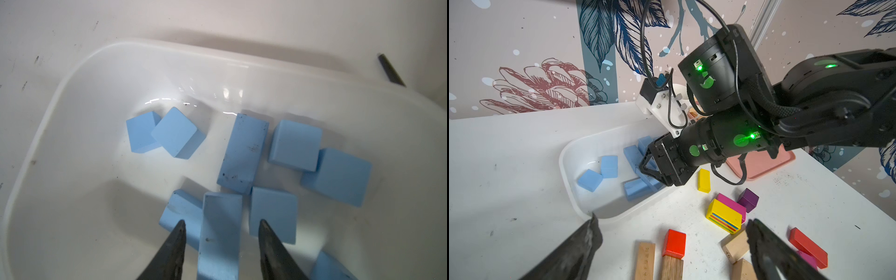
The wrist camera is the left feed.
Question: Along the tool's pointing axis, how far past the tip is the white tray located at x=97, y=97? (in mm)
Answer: Around 67 millimetres to go.

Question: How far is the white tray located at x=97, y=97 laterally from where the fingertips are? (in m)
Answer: Should be 0.105 metres left.

